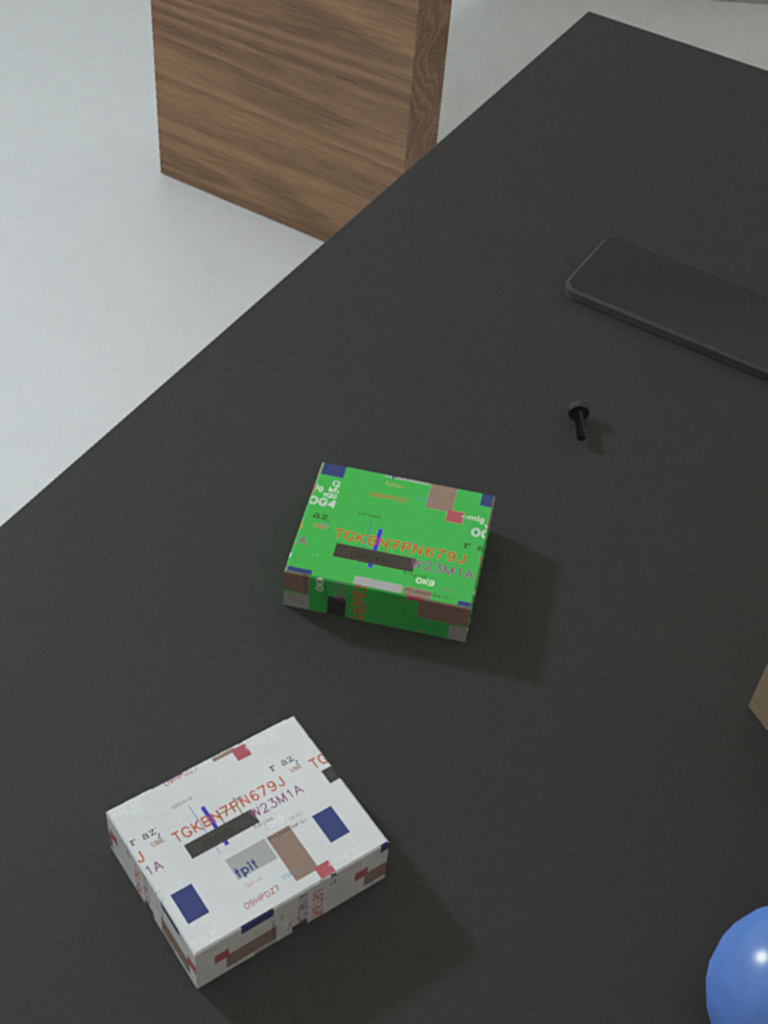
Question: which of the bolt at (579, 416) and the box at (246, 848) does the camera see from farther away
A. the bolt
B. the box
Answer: A

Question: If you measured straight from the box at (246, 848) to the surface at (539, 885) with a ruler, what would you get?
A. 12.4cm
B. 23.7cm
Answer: A

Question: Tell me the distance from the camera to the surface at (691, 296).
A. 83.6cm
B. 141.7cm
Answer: A

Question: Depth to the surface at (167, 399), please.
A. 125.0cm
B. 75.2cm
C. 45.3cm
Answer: B

